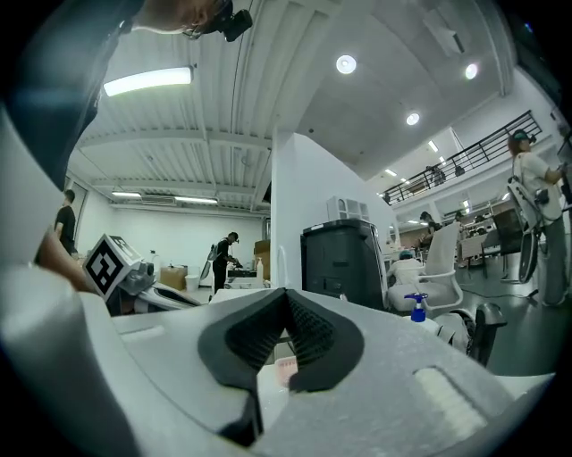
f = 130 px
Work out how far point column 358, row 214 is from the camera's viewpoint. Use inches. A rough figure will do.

98 inches

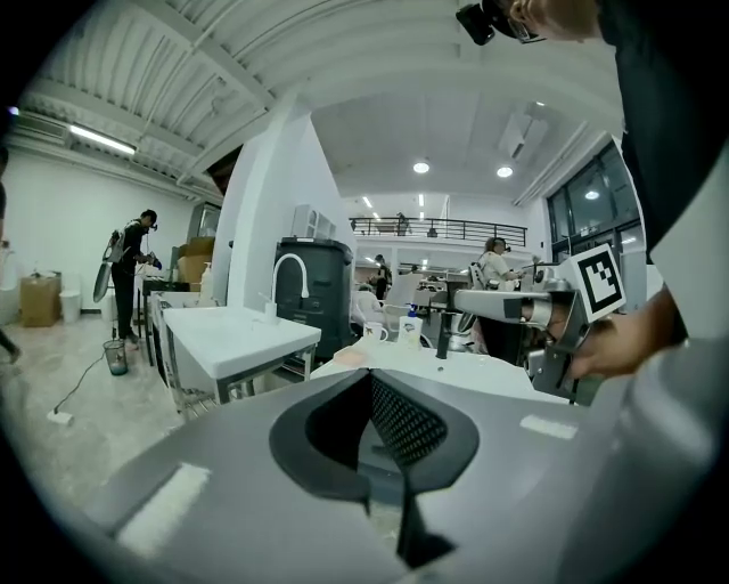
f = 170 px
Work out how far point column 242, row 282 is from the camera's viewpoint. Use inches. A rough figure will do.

38 inches

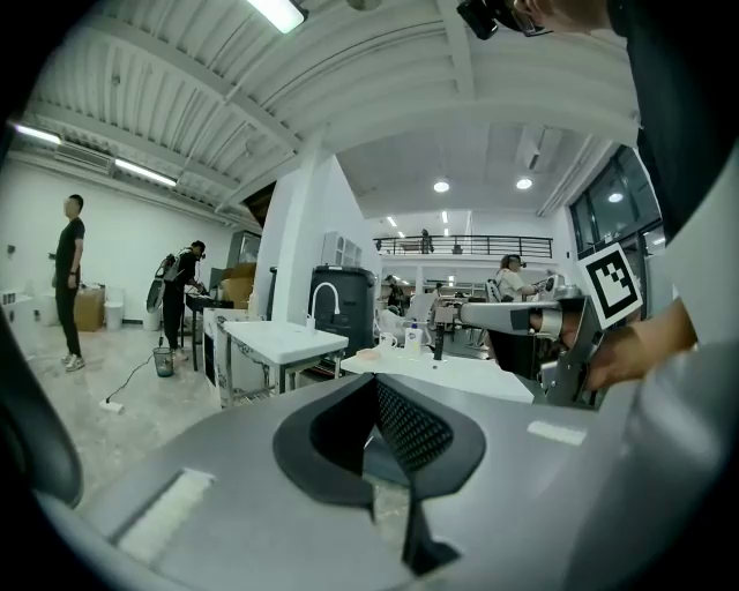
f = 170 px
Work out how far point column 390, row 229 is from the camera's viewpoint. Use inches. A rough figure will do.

298 inches

